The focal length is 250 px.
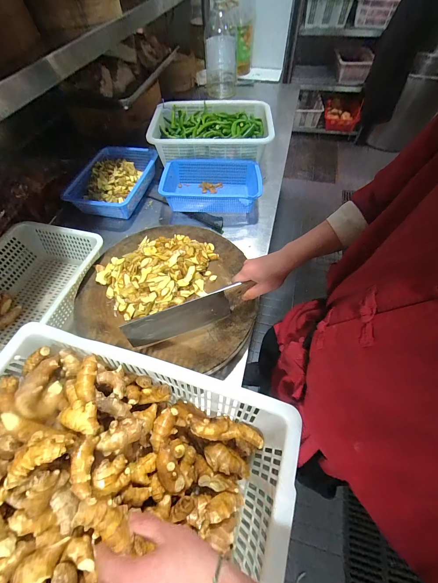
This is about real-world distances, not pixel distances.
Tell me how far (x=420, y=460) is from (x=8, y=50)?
0.99 metres

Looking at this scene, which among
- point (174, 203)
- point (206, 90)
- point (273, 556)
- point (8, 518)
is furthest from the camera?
point (206, 90)

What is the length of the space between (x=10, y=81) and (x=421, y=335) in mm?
701

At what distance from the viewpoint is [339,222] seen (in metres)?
0.42

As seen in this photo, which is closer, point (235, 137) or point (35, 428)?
point (35, 428)

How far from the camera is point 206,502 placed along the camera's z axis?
0.41 meters

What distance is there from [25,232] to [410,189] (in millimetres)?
848

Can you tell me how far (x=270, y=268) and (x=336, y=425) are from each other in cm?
26.3

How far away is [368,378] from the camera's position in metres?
0.24

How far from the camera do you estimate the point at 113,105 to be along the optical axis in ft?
3.03

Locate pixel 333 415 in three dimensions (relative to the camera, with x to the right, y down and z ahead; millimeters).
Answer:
(130, 141, 280)

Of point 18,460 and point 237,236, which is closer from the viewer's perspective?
point 18,460

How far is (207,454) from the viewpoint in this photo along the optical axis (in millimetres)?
423

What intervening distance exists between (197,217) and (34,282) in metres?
0.51

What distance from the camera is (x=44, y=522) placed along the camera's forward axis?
1.036 feet

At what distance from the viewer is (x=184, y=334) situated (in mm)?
528

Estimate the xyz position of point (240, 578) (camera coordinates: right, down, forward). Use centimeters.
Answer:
(2.0, 26.0, 22.4)

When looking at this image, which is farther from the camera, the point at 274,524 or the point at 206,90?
the point at 206,90

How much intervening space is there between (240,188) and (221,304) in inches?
21.92

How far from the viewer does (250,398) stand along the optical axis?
0.37 meters

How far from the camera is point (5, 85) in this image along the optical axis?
427mm

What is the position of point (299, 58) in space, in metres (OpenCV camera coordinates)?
(0.600, -1.726, 1.834)

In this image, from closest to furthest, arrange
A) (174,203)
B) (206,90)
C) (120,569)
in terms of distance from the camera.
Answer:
(120,569) → (174,203) → (206,90)
